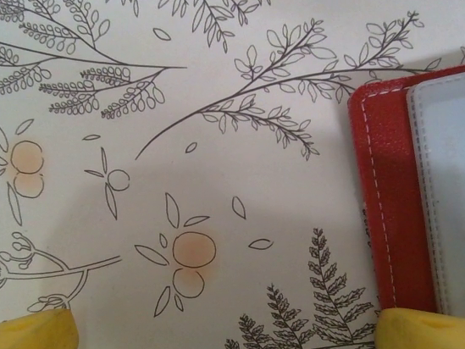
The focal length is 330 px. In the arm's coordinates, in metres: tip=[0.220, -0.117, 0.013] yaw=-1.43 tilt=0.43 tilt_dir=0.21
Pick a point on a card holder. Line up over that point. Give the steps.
Card holder: at (454, 111)
Where the gripper would land: (239, 317)
Gap right in the image ≈ 0.058 m
Gap up in the image ≈ 0.057 m
Image right, in the arm's axes = (cos(yaw), sin(yaw)) = (cos(-1.43), sin(-1.43)) = (0.140, -0.990)
Image up, in the arm's axes = (-sin(yaw), cos(yaw)) = (0.990, 0.140)
Move = gap right * image right + gap up * image up = 0.058 * (0.140, -0.990) + 0.057 * (0.990, 0.140) = (0.065, -0.049) m
Goal = tip + move = (0.220, -0.117) + (0.065, -0.049) = (0.285, -0.166) m
Distance to move = sqrt(0.065^2 + (-0.049)^2) = 0.081 m
Lined up already (within 0.02 m)? 0.081 >= 0.02, so no
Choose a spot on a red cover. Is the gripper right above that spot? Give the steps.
Red cover: at (379, 112)
Where the gripper would land: (239, 317)
Gap right in the image ≈ 0.038 m
Gap up in the image ≈ 0.057 m
Image right, in the arm's axes = (cos(yaw), sin(yaw)) = (cos(-1.43), sin(-1.43)) = (0.140, -0.990)
Image up, in the arm's axes = (-sin(yaw), cos(yaw)) = (0.990, 0.140)
Move = gap right * image right + gap up * image up = 0.038 * (0.140, -0.990) + 0.057 * (0.990, 0.140) = (0.062, -0.030) m
Goal = tip + move = (0.220, -0.117) + (0.062, -0.030) = (0.282, -0.147) m
Distance to move = sqrt(0.062^2 + (-0.030)^2) = 0.069 m
Lined up (within 0.02 m)? 0.069 >= 0.02, so no
